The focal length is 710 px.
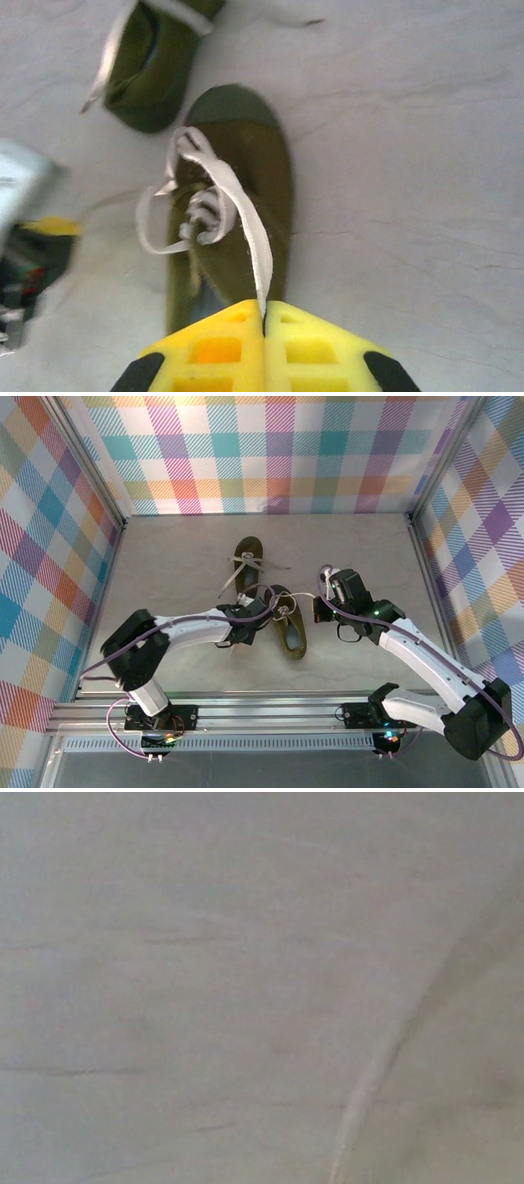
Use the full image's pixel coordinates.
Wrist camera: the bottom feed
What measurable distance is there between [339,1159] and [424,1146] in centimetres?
1.5

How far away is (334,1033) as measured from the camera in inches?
4.72

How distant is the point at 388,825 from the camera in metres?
0.12

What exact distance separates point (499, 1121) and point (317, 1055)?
32 mm

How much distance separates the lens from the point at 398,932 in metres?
0.12

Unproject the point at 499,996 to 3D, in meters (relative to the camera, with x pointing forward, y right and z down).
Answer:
(0.111, 0.038, 0.001)

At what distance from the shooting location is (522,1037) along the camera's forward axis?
0.11 meters

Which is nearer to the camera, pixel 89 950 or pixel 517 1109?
pixel 517 1109

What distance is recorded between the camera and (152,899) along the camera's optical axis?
13.0 cm

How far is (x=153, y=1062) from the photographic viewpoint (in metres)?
0.13

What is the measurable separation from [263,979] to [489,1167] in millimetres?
49

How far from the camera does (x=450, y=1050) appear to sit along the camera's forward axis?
113 mm

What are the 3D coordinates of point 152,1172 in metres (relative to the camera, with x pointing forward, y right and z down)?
(0.132, -0.020, 0.034)

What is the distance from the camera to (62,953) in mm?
137

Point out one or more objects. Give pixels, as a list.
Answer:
- thin strand (367, 1084)

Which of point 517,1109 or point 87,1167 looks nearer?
point 517,1109
